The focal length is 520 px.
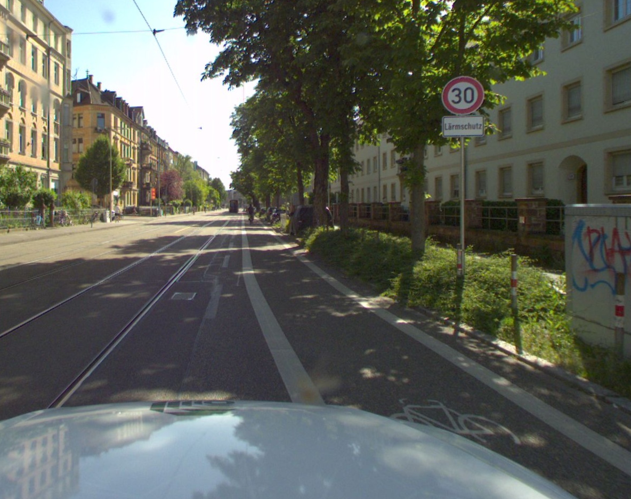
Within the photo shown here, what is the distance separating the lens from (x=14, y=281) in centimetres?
905

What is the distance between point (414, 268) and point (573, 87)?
18.4 meters

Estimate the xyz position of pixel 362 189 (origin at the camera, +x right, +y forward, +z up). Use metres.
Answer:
(4.59, 61.33, 6.77)

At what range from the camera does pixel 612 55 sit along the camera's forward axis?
71.2 ft

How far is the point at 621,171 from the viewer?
2188cm

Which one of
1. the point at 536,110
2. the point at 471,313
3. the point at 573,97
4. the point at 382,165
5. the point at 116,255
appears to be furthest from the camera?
the point at 382,165

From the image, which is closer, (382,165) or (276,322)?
(276,322)

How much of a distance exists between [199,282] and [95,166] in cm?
4842

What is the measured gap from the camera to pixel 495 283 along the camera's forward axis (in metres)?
8.19

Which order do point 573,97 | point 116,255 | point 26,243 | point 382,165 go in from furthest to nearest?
point 382,165 → point 573,97 → point 26,243 → point 116,255

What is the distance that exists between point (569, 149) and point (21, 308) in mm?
23248

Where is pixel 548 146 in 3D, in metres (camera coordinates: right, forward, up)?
(9.78, 25.98, 4.61)

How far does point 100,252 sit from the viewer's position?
15.4 m

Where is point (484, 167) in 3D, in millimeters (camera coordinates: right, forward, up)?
(8881, 32026, 4677)

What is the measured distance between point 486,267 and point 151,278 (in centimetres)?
601

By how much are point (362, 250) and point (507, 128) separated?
65.9ft

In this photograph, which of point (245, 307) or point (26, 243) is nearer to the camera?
point (245, 307)

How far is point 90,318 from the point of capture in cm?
647

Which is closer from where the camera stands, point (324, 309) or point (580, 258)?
point (580, 258)

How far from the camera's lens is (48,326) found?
5941 mm

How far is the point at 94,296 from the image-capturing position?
8.03 meters

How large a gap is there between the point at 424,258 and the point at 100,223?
3162 centimetres

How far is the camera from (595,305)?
6.41 meters
